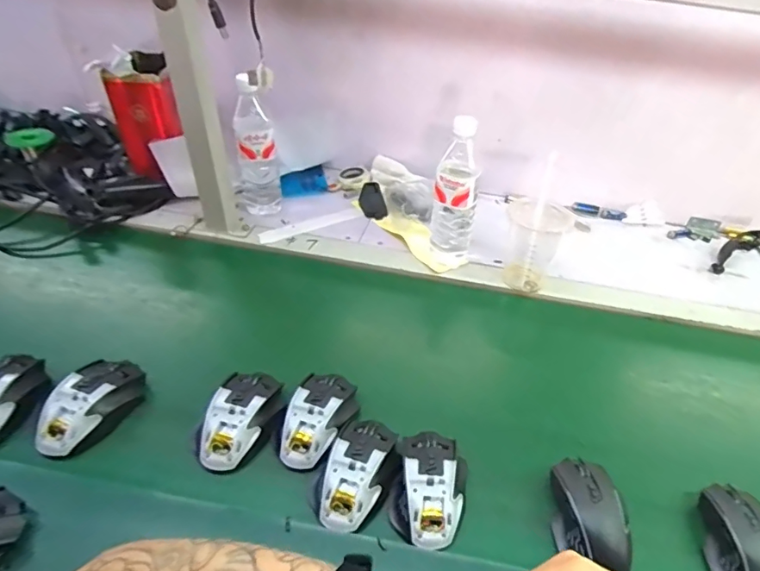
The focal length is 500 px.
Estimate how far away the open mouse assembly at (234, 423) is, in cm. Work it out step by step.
Edges: (262, 372), (211, 471)
Actual size ≈ 12.3 cm
Size in pixels = √((262 - 211)² + (471 - 372)²) = 111 px
Distance = focal length × actual size / size in pixels = 500 × 12.3 / 111 = 55.4 cm
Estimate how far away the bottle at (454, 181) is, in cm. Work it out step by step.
Edges: (467, 115), (451, 262)
Actual size ≈ 22.6 cm
Size in pixels = √((467 - 451)² + (262 - 115)²) = 148 px
Distance = focal length × actual size / size in pixels = 500 × 22.6 / 148 = 76.4 cm
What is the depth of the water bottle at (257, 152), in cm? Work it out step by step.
Edges: (247, 71), (264, 215)
Actual size ≈ 24.5 cm
Size in pixels = √((264 - 247)² + (215 - 71)²) = 145 px
Distance = focal length × actual size / size in pixels = 500 × 24.5 / 145 = 84.5 cm
